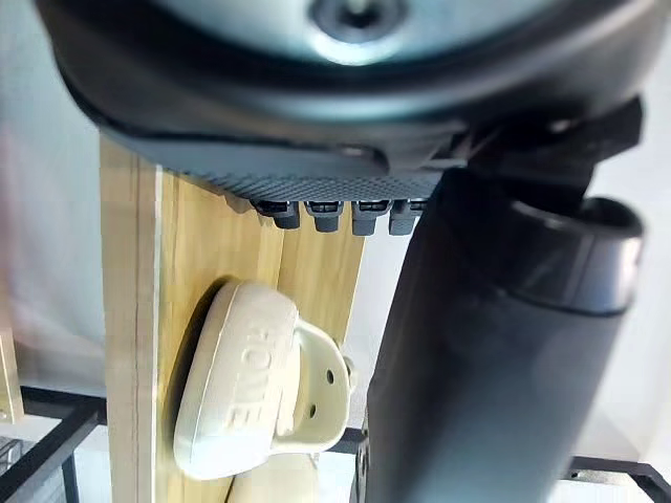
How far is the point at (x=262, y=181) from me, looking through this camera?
7.0 centimetres.
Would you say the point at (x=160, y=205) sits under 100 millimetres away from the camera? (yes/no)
Yes.
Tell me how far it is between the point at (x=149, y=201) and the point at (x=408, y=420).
7.7 centimetres.
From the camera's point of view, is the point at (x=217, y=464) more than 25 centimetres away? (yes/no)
No.
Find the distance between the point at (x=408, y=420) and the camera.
6.1 centimetres.
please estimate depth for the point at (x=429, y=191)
6.8 centimetres.
